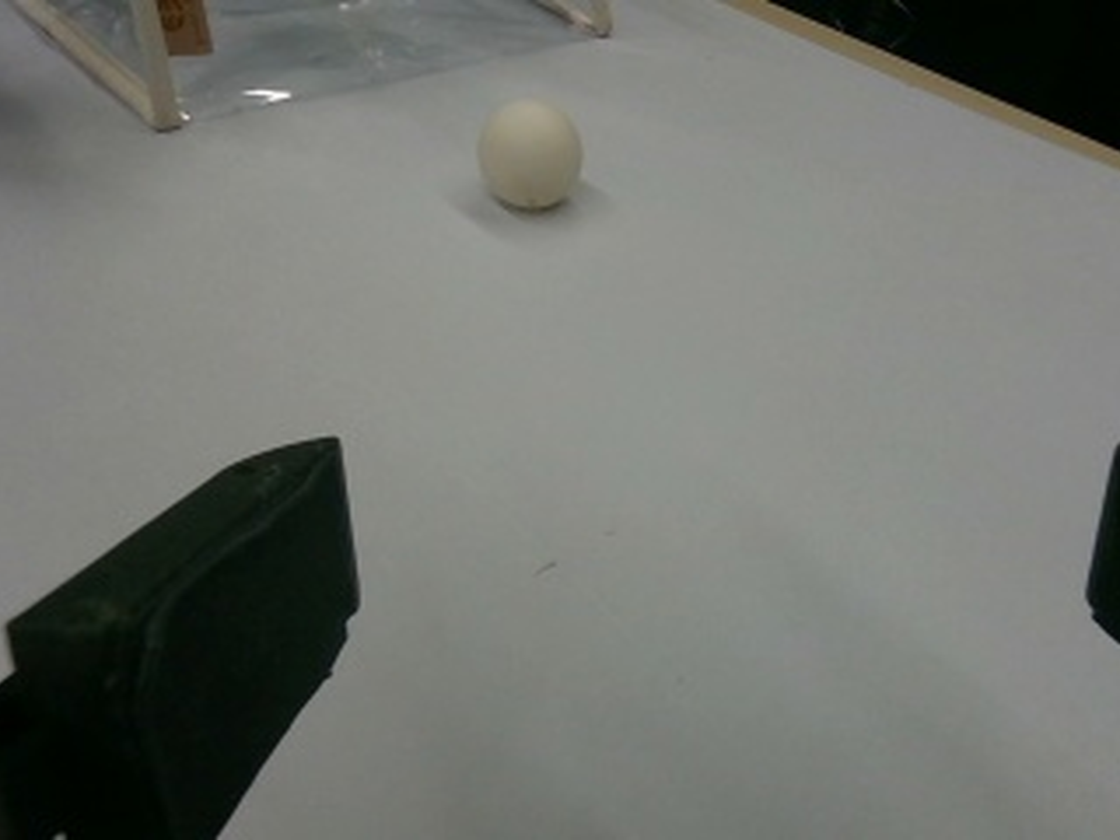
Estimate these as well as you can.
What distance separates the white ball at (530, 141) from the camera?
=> Close to 27.6 centimeters.
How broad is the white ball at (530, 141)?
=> roughly 3.6 centimeters
